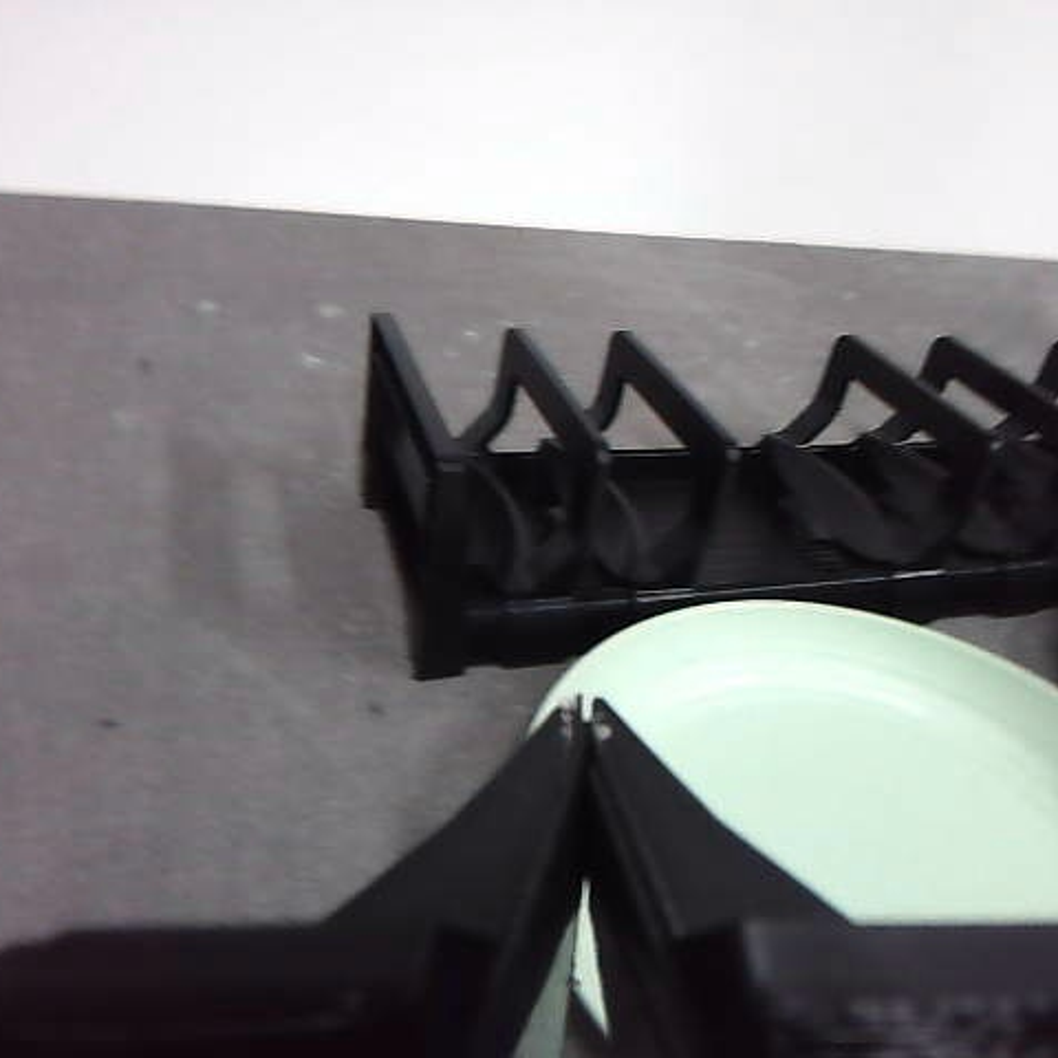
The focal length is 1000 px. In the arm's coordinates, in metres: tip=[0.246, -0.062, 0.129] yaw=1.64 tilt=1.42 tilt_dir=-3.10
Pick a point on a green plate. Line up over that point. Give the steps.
Green plate: at (900, 772)
Going straight down, the gripper lands: below the image
Gap right in the image: about 0.123 m
Gap up in the image: about 0.139 m
Image right, in the arm's axes = (cos(yaw), sin(yaw)) = (cos(1.64), sin(1.64)) = (-0.069, 0.998)
Image up, in the arm's axes = (-sin(yaw), cos(yaw)) = (-0.998, -0.069)
Move = gap right * image right + gap up * image up = 0.123 * (-0.069, 0.998) + 0.139 * (-0.998, -0.069) = (-0.147, 0.113) m
Target = tip + move = (0.246, -0.062) + (-0.147, 0.113) = (0.099, 0.051) m
Distance to move = sqrt((-0.147)^2 + 0.113^2) = 0.185 m
Lined up already (within 0.02 m)? 0.185 >= 0.02, so no
